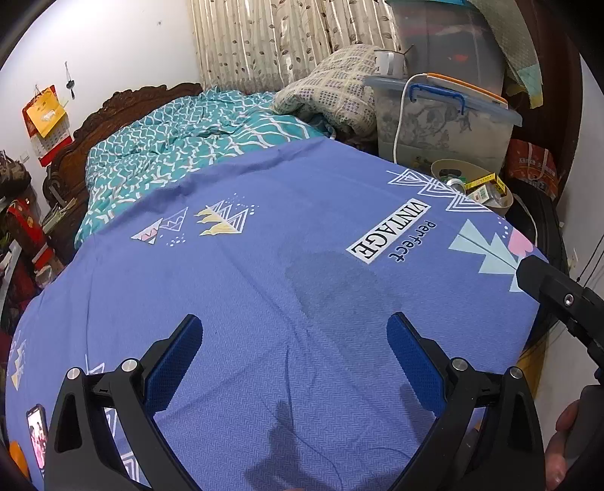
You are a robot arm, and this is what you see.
Quick sanity check: point (140, 257) more than 50 cm out from the camera? True or false? Answer: False
Find the depth of point (205, 169). I need it in centimetres. Leave out the unit. Answer: 51.9
closer one? point (149, 264) / point (200, 65) Answer: point (149, 264)
From where this photo was taken, how far away is point (417, 357) (centimetres)? Leave out the unit. Answer: 7.8
